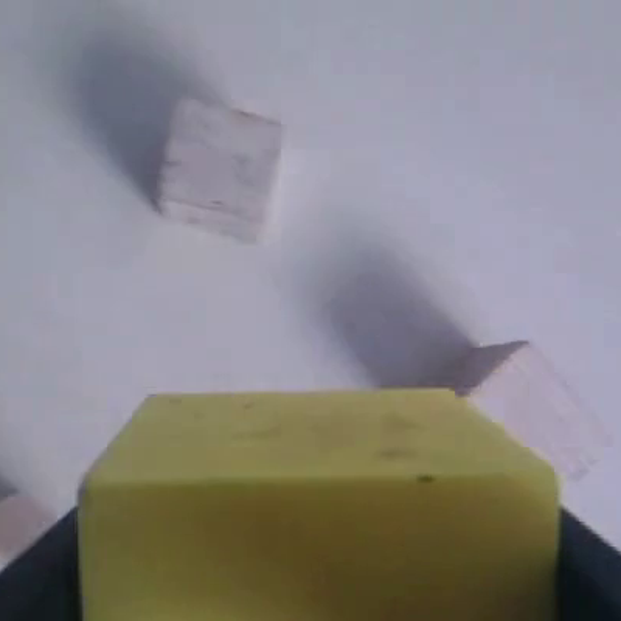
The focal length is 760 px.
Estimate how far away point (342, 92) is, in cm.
32.8
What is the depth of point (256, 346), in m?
0.32
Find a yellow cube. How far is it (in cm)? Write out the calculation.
Pixel: (317, 567)
Edges: (81, 568), (555, 568)
Apparent size = 555 - 81 = 474 px
True size ≈ 5.5 cm
Depth = focal length · true size / apparent size = 760 · 5.5 / 474 = 8.8 cm
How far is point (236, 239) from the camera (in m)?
0.32
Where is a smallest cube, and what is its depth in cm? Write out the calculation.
Pixel: (221, 159)
Edges: (166, 157), (272, 183)
Apparent size = √((272 - 166)² + (183 - 157)²) = 109 px
True size ≈ 3.8 cm
Depth = focal length · true size / apparent size = 760 · 3.8 / 109 = 26.5 cm
